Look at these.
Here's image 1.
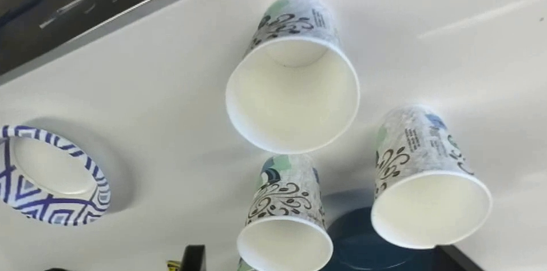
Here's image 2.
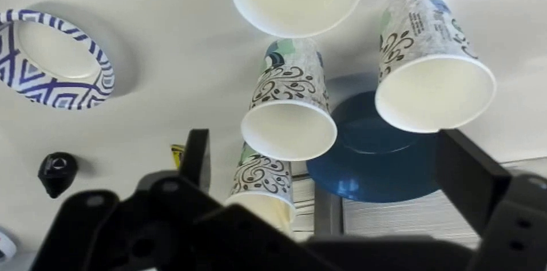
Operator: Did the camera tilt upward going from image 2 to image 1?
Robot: Yes
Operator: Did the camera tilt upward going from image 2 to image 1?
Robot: Yes
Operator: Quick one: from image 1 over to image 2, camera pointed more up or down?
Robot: Down
